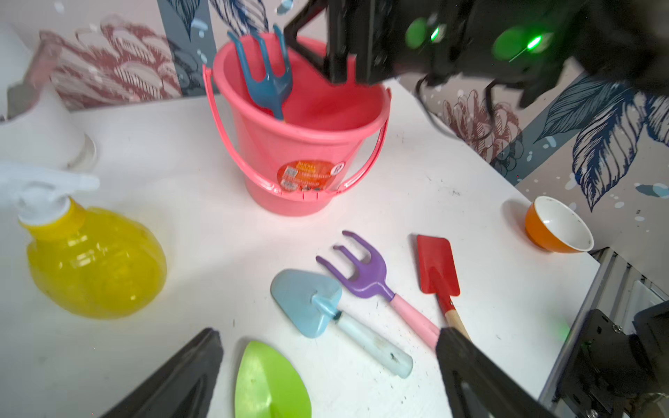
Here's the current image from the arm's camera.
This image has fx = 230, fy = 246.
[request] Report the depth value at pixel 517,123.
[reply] 23.8 inches from the camera.
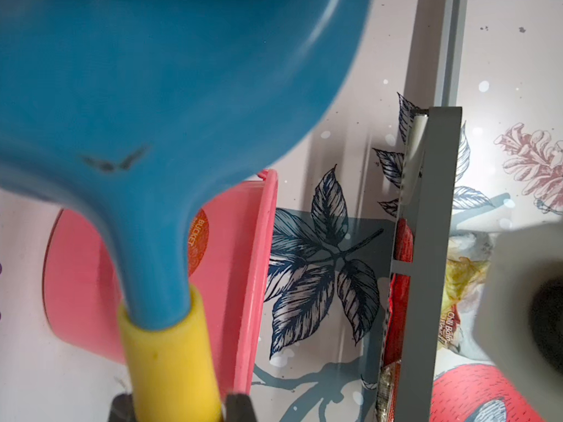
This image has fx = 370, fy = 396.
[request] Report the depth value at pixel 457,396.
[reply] 26.4 inches from the camera.
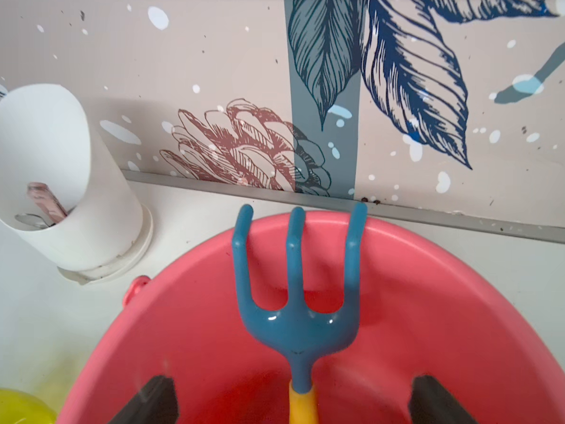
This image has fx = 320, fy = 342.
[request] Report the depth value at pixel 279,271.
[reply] 7.6 inches from the camera.
